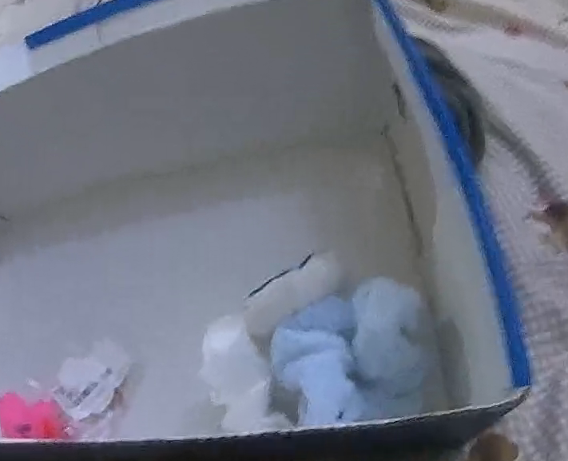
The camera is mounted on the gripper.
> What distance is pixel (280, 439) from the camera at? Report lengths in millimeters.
148
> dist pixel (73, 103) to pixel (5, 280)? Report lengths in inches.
6.4
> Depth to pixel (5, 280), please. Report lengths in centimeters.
35.4
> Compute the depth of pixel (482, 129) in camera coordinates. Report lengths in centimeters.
33.6
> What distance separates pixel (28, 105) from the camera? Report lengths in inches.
11.6
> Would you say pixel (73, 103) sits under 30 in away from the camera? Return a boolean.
true
